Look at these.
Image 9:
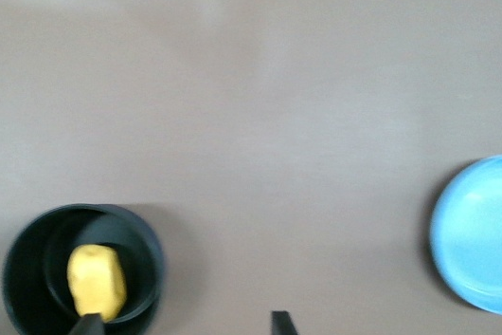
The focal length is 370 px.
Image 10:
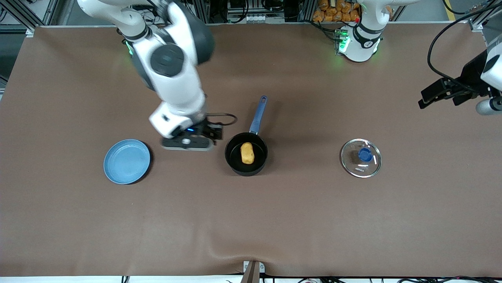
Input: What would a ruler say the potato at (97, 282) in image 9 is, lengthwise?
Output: 8.9 centimeters
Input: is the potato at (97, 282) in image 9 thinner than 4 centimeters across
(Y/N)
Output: N
